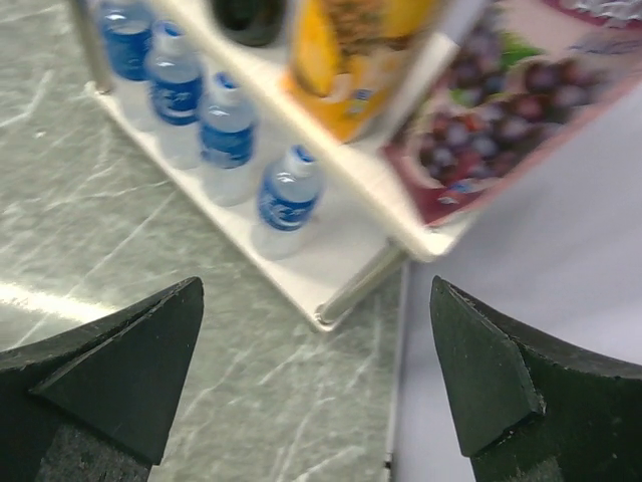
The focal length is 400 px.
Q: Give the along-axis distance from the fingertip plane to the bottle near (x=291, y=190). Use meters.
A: ~0.209 m
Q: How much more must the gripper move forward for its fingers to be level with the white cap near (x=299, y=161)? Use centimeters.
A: ~21.2 cm
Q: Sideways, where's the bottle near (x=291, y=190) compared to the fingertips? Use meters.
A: left by 0.034 m
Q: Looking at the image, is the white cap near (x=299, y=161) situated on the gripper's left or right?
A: left
